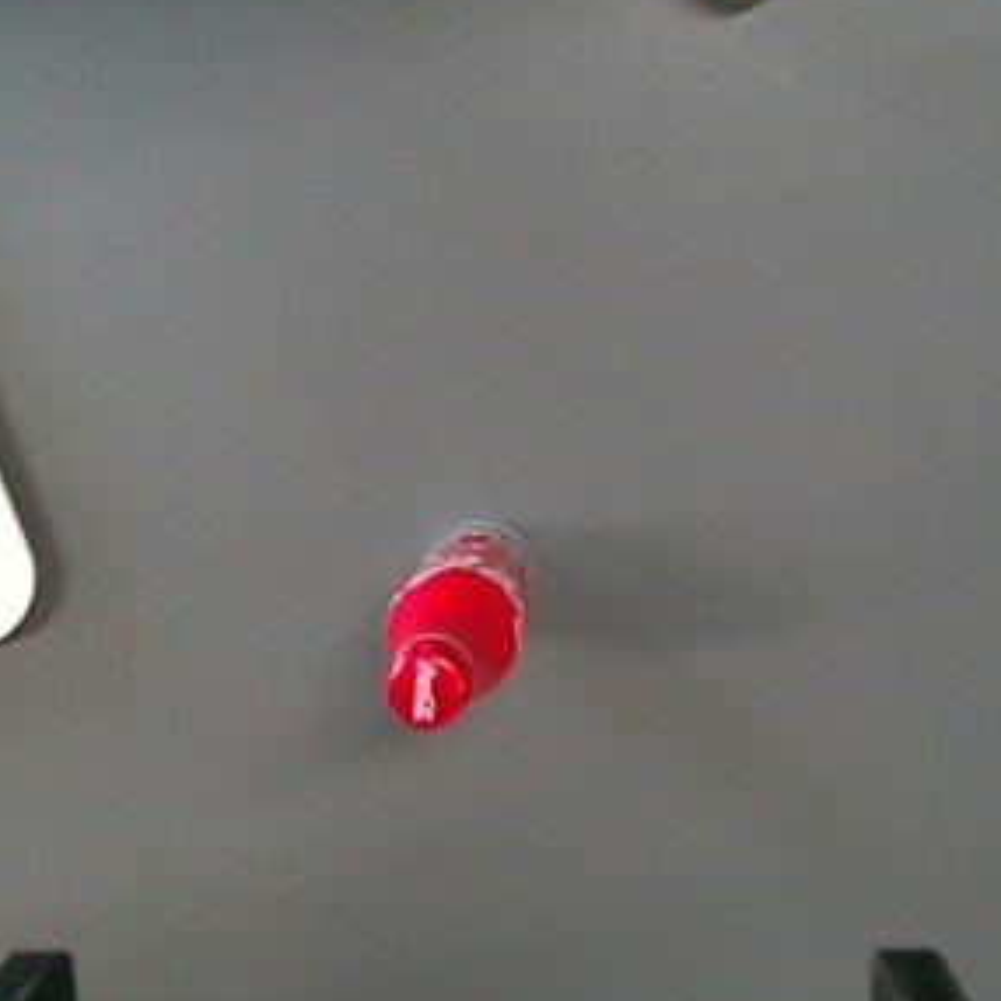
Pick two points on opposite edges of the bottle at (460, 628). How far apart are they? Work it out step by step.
Physical span ~ 5.4 cm
Opposite edges: (383, 628), (523, 628)
Span in the image = 523 - 383 = 140 px
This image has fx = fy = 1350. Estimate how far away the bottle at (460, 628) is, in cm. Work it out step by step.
Distance = focal length * physical span / span in the image = 1350 * 5.4 / 140 = 52.1 cm
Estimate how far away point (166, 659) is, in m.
0.63
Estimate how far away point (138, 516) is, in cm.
61.8
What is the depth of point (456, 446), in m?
0.61
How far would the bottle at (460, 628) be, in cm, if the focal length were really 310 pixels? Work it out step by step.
Distance = focal length * physical span / span in the image = 310 * 5.4 / 140 = 12.0 cm
